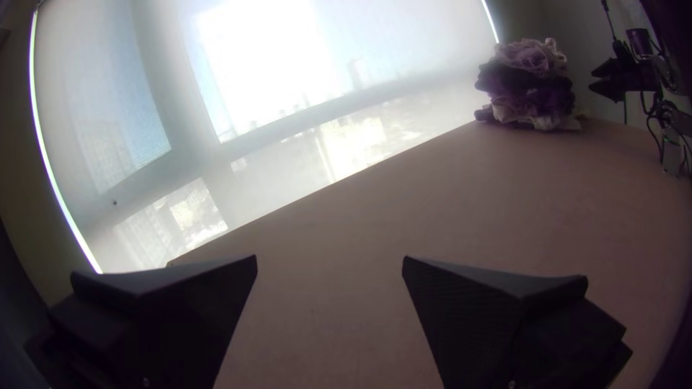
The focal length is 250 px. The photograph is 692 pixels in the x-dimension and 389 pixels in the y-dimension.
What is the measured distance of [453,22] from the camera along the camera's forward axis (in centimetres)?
72.6

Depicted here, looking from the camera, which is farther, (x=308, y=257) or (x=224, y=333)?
(x=308, y=257)

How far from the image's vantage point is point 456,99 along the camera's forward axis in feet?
2.682

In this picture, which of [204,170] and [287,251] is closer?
[287,251]

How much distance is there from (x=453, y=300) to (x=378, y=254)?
20.9cm

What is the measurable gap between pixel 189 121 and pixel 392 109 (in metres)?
0.602

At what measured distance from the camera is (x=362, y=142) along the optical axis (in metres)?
0.734

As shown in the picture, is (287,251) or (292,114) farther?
(292,114)

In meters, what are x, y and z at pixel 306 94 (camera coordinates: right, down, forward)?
(-0.061, -0.290, 0.646)

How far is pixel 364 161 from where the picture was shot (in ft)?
2.456

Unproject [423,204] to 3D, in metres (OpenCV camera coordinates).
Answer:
(0.133, 0.007, 0.331)

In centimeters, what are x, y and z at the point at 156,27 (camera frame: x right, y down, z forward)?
(-48.0, -48.0, 43.7)

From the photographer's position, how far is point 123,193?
53.3 cm

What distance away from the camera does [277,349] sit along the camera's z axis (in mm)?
195

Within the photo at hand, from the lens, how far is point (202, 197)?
62.2 centimetres

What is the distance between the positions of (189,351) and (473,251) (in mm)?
252

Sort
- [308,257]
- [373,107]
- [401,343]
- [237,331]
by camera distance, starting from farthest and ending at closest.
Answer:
1. [373,107]
2. [308,257]
3. [237,331]
4. [401,343]

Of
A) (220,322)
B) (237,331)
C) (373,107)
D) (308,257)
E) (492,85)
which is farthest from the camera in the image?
(373,107)

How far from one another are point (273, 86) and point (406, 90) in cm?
43.2

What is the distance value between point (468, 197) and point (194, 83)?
0.665 m

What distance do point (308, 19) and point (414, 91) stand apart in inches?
16.47

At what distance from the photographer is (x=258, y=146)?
641mm

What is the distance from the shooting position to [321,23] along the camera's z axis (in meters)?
0.597
